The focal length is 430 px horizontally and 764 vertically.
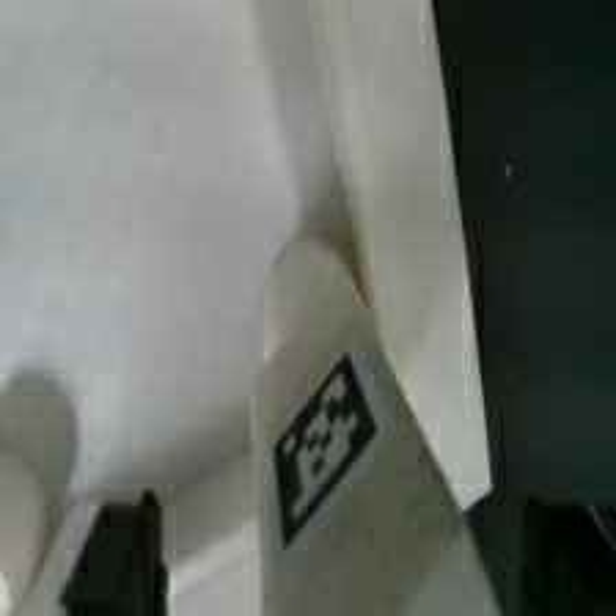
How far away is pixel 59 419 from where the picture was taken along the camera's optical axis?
5.65 inches

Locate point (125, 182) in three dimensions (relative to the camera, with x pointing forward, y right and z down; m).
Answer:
(0.132, -0.057, -0.020)

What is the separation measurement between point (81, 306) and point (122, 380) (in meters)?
0.018

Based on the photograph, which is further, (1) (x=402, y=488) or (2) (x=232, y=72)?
(2) (x=232, y=72)

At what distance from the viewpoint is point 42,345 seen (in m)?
0.138

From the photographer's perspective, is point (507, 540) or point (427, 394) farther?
point (507, 540)

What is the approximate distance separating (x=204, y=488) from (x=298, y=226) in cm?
6.1

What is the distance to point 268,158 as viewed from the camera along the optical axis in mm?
136

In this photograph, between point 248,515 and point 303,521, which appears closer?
point 303,521

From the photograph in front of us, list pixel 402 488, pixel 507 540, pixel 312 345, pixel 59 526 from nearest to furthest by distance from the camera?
pixel 402 488, pixel 312 345, pixel 59 526, pixel 507 540

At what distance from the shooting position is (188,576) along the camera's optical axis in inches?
5.29

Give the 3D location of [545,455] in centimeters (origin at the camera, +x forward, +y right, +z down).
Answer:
(17.9, 9.6, 3.5)

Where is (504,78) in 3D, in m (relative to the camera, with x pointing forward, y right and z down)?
(0.146, 0.064, -0.042)

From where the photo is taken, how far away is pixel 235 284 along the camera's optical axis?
142 mm

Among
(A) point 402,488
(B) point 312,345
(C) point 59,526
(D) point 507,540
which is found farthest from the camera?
(D) point 507,540

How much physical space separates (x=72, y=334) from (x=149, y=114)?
4.7cm

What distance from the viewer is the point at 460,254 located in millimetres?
124

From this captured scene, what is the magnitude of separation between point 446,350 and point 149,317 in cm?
9.4

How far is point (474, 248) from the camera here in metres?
0.156

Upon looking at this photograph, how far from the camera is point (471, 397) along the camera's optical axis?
13.4 centimetres

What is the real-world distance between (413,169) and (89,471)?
12.0cm

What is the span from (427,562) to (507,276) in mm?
120

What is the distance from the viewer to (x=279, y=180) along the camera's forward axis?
0.138 meters
